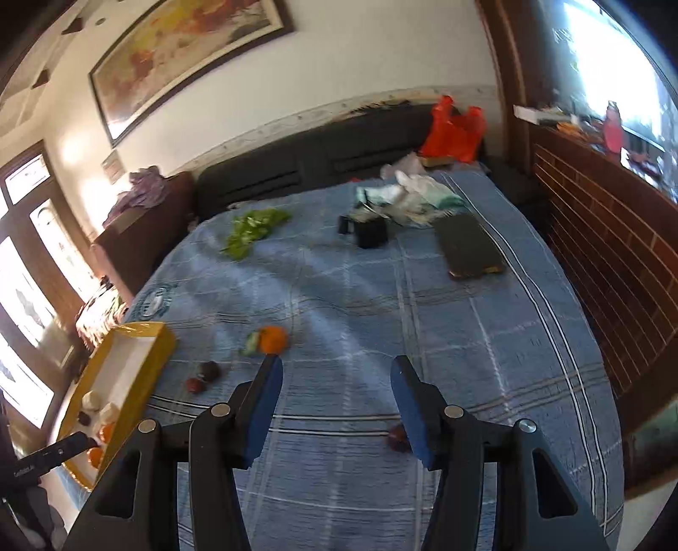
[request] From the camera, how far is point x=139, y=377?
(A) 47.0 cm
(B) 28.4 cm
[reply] B
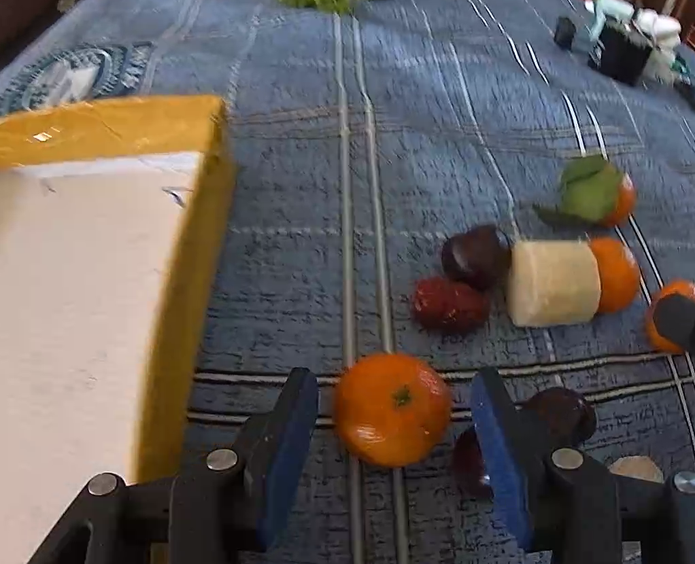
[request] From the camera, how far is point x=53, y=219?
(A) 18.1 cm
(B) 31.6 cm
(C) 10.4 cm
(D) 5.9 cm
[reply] A
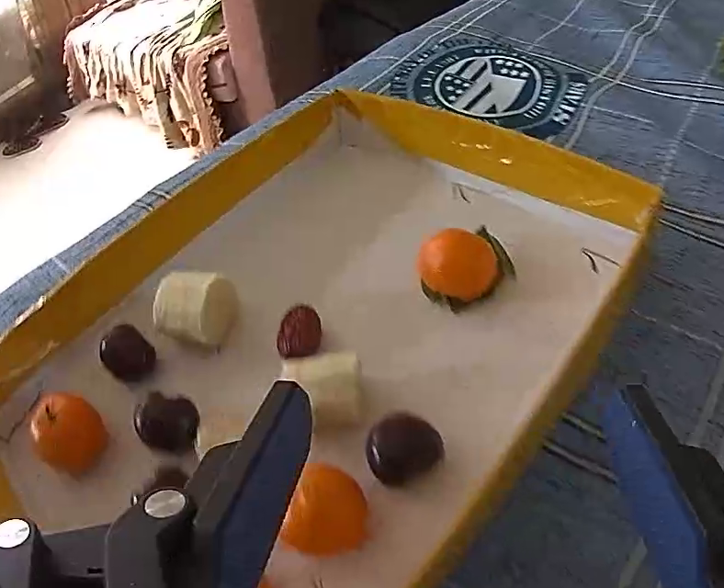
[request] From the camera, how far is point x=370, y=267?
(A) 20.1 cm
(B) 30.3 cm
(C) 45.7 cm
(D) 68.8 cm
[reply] B
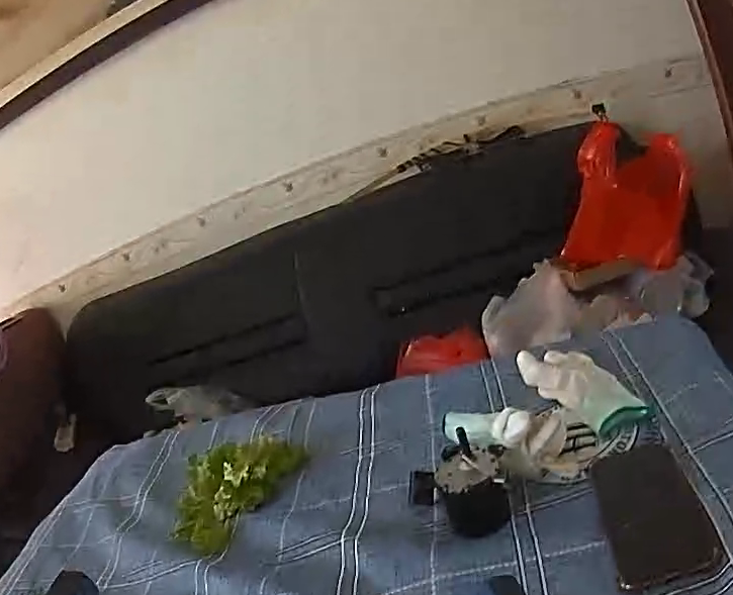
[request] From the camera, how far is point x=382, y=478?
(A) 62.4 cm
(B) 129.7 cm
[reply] A
